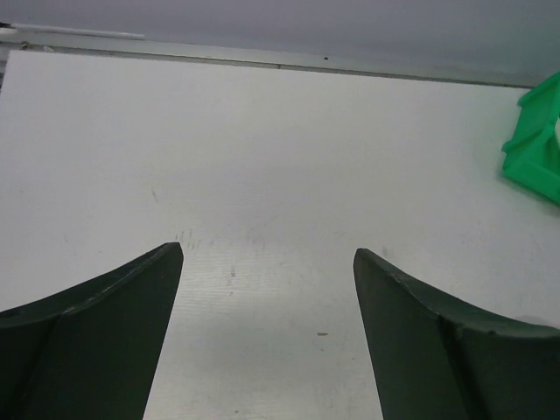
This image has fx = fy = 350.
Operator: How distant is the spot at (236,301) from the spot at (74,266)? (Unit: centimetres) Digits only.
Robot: 18.5
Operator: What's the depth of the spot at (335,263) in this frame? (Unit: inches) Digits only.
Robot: 16.6
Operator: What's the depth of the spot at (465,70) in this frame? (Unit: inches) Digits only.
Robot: 21.4
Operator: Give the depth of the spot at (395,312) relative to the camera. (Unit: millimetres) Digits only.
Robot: 97
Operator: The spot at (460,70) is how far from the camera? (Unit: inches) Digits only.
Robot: 21.4
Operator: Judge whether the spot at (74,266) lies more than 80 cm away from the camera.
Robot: No
